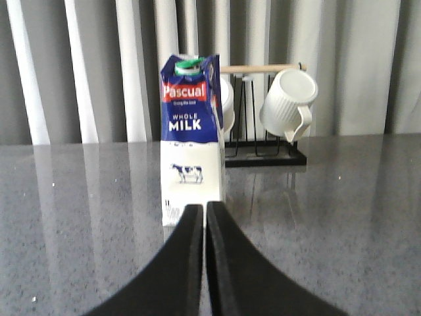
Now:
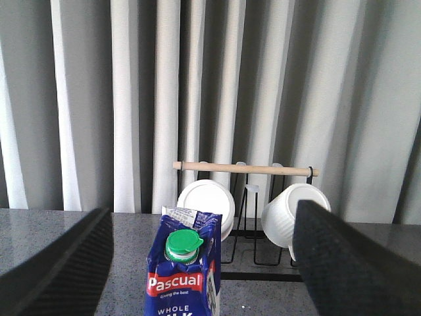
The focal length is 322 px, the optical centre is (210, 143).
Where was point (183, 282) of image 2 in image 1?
[190, 93]
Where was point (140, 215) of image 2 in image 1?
[151, 142]
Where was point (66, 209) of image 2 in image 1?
[84, 142]
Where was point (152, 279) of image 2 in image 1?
[166, 87]
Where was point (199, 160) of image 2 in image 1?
hidden
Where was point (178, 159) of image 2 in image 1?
hidden
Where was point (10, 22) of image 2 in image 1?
out of view
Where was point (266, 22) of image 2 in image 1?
out of view
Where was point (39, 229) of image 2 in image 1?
[62, 153]
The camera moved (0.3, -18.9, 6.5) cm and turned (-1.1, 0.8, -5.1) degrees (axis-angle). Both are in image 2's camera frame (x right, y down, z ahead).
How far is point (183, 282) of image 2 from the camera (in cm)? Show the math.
In image 1: (190, 93)
Lens distortion: small
Corrected for the turn = (190, 93) rotated by (1.1, -0.8, 5.1) degrees = (190, 85)
Shift in y = 85 - 282 = -197 px
Pixels from centre = 85 - 143 = -58 px
Depth = (focal length × move down - pixels from centre × move ahead) / shift = (322 × (-18.9) - (-58) × 6.5) / (-197) = (-6085.8 - (-377)) / (-197) = -5708.8 / (-197) = 29.0 cm
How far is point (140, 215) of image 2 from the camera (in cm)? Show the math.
In image 1: (151, 142)
Lens distortion: small
Corrected for the turn = (151, 142) rotated by (1.1, -0.8, 5.1) degrees = (147, 130)
Shift in y = 130 - 215 = -85 px
Pixels from centre = 130 - 143 = -13 px
Depth = (focal length × move down - pixels from centre × move ahead) / shift = (322 × (-18.9) - (-13) × 6.5) / (-85) = (-6085.8 - (-84.5)) / (-85) = -6001.3 / (-85) = 70.6 cm
